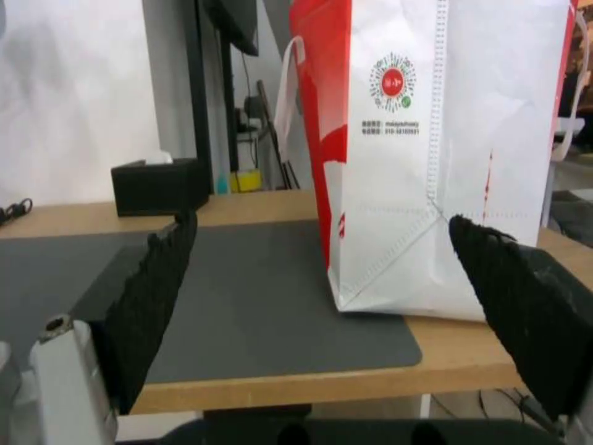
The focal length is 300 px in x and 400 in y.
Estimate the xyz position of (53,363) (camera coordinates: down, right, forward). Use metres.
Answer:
(0.023, -0.054, 0.066)

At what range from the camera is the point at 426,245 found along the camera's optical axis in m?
0.318

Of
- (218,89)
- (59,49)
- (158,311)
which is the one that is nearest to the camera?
(158,311)

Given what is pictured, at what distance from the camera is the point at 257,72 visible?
103.17 inches

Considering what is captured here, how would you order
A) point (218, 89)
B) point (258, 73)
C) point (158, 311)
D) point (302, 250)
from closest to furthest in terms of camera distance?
point (158, 311), point (302, 250), point (218, 89), point (258, 73)

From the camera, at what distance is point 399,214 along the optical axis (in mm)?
314

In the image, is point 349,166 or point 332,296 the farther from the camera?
point 332,296

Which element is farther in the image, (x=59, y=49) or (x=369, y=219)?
(x=59, y=49)

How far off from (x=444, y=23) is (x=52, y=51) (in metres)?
0.993

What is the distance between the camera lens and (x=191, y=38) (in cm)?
94.0

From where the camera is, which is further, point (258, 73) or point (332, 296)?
point (258, 73)

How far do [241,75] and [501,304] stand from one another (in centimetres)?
271.8

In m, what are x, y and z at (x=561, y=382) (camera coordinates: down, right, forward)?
(0.031, 0.069, 0.078)

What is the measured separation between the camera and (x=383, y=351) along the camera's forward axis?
30.2 centimetres

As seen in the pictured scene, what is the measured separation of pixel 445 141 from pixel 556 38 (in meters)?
0.124

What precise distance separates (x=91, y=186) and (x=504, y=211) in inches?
40.11

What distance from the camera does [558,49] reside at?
0.288 m

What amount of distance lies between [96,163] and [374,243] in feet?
2.925

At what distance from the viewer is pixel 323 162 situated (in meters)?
0.335

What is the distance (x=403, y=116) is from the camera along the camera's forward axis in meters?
0.301

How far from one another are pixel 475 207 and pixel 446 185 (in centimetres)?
3.7

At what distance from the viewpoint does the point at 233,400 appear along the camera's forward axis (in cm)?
28.8

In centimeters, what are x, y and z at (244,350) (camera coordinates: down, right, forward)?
(9.8, -5.5, 31.1)
